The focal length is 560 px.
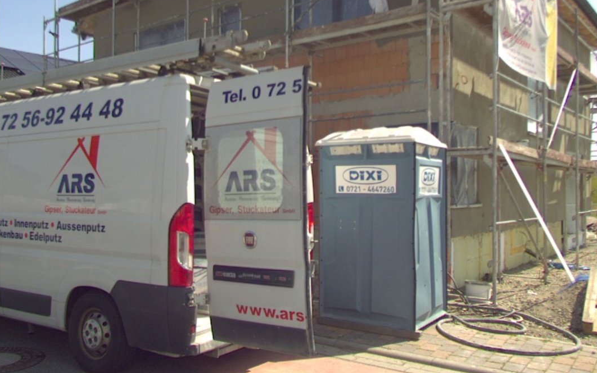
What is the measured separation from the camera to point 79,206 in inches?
176

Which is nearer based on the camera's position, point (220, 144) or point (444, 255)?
point (220, 144)

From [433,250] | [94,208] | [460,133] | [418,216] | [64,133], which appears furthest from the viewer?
[460,133]

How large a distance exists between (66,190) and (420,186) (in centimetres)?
354

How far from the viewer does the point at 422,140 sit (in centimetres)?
605

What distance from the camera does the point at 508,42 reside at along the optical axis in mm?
10071

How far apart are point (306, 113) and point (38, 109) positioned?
278 centimetres

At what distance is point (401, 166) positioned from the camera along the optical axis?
6.03 meters

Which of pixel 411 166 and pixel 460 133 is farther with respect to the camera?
pixel 460 133

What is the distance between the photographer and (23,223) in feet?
15.9

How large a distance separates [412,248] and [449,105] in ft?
12.9

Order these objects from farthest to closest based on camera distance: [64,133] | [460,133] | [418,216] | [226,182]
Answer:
[460,133] → [418,216] → [64,133] → [226,182]

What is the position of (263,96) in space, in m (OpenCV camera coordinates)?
(-0.24, -0.60, 3.83)

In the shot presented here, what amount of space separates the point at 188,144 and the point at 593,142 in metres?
14.7

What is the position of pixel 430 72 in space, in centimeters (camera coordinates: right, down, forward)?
(214, -182, 944)

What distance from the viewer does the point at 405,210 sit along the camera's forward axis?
6033 millimetres

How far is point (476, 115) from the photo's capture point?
10.00m

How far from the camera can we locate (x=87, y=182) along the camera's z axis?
446cm

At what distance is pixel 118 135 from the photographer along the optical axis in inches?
170

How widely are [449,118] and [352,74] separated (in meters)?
1.99

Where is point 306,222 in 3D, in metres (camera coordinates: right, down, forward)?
(0.05, 0.22, 3.64)

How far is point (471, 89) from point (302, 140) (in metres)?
6.96
